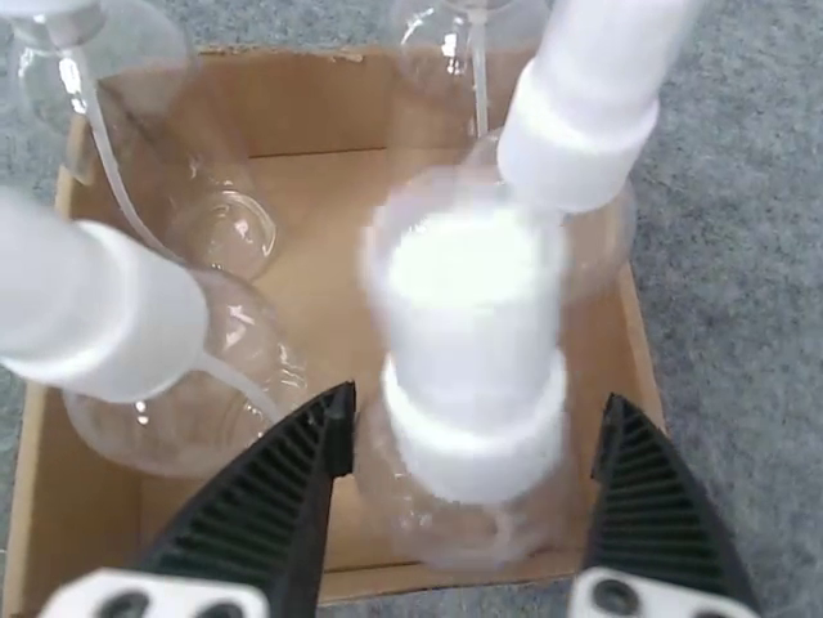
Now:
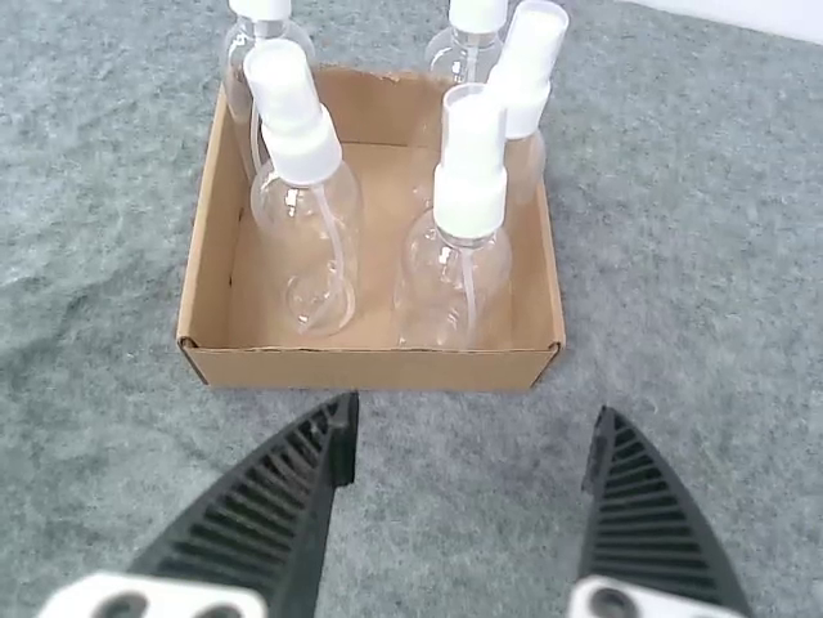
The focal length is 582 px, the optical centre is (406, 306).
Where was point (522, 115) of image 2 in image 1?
[598, 172]
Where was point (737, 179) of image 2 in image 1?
out of view
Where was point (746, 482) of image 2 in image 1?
out of view
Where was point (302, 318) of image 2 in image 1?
hidden
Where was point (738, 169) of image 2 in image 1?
out of view
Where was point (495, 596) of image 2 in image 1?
out of view
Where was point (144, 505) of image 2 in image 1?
out of view
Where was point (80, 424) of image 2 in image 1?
out of view
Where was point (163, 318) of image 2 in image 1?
hidden
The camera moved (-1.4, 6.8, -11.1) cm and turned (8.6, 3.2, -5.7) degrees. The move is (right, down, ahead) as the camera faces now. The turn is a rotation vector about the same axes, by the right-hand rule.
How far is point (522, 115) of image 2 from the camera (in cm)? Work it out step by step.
Match in image 1: (598, 172)
Lens distortion: small
Without the rotation = (598, 172) rotated by (-8.6, -3.2, 5.7) degrees = (567, 280)
Disparity in y = 280 - 115 = 165 px
Pixels from centre = 280 - 306 = -26 px
Depth = (focal length * move down - pixels from centre * move ahead) / disparity = (582 * 6.8 - (-26) * (-11.1)) / 165 = (3957.6 - 288.6) / 165 = 3669 / 165 = 22.2 cm
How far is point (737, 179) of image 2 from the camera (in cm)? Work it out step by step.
Match in image 1: out of view, so can't triangulate
Estimated depth ~ 35.8 cm
